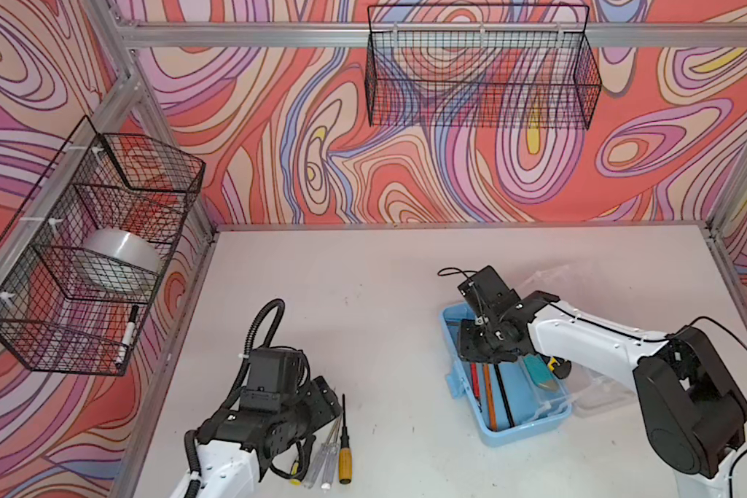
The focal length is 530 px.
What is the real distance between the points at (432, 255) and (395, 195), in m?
0.165
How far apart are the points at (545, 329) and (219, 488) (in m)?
0.406
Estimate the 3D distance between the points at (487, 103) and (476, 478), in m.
0.696
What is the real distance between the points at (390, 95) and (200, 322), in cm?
59.7
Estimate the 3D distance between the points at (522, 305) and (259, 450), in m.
0.376
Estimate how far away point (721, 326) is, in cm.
56.4
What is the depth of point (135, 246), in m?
0.754
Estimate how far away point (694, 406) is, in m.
0.533
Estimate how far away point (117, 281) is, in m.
0.737
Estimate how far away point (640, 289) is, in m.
1.129
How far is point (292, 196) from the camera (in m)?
1.217
